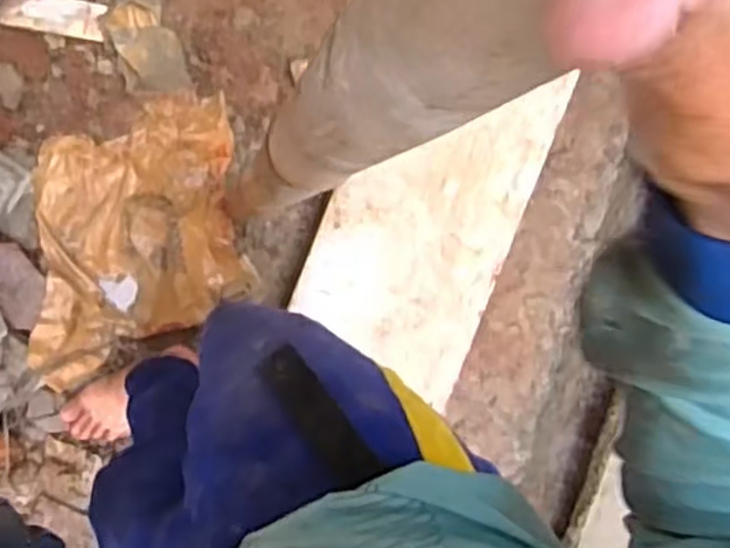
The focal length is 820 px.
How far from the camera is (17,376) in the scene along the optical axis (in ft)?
4.07

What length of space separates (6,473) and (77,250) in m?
0.40

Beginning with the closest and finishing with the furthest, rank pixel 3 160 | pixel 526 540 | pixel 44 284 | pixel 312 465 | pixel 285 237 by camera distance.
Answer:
pixel 526 540 < pixel 312 465 < pixel 3 160 < pixel 44 284 < pixel 285 237

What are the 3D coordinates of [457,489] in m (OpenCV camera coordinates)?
(0.045, 0.113, 0.438)

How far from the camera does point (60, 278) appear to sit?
1.26 m

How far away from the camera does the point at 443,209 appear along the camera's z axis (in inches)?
53.86

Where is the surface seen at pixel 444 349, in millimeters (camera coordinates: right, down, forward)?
(120, 123, 1371)

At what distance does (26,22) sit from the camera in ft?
3.88

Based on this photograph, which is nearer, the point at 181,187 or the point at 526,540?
the point at 526,540

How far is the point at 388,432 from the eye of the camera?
54.3 centimetres

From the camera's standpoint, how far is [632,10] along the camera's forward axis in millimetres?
110

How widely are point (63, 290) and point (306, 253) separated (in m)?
0.41

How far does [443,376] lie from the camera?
4.503 feet

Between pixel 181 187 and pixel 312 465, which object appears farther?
pixel 181 187

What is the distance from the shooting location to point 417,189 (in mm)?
1363

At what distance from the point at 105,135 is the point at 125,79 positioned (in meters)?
0.09

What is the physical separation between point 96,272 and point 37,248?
10.5cm

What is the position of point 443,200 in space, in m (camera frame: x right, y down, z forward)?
(0.116, -0.118, 1.367)

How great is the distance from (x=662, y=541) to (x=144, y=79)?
3.662 feet

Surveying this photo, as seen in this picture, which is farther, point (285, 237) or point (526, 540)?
point (285, 237)

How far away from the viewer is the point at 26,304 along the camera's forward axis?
1.25 meters

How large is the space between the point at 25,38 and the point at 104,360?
532 mm

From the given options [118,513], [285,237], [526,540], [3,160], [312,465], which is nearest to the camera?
[526,540]
